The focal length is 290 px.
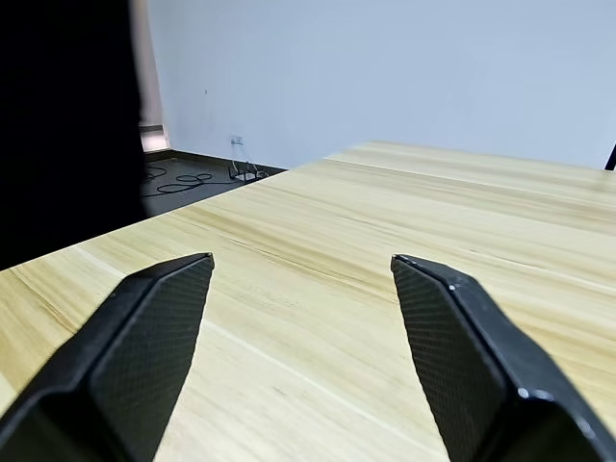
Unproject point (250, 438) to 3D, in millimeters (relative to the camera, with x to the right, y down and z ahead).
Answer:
(-27, 86, 131)

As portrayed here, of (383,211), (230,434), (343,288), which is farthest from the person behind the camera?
(383,211)

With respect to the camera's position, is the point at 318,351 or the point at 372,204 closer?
the point at 318,351

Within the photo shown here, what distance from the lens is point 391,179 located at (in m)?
0.490

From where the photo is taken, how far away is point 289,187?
0.444 m

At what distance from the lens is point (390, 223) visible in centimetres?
33.4

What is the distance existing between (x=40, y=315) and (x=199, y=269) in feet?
0.596

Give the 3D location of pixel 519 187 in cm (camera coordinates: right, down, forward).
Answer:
(33.0, -9.3, 46.2)

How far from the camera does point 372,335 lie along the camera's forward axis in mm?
186

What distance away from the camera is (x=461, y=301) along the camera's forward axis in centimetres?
6.2

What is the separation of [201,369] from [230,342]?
0.023m

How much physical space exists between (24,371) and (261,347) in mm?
129

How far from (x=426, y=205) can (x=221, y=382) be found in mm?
331

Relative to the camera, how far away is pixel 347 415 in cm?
14.0

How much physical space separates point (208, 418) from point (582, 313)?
254mm

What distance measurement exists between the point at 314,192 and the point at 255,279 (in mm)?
220

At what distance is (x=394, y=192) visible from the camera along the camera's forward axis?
0.432 meters

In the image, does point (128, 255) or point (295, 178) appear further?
point (295, 178)

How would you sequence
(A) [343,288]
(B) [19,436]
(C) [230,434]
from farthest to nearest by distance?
(A) [343,288] → (C) [230,434] → (B) [19,436]

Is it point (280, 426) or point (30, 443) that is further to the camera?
point (280, 426)

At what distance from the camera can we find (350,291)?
0.227 meters

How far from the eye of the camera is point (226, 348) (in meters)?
0.175

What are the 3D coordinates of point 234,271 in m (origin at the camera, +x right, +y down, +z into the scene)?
(-0.064, 0.022, 0.246)
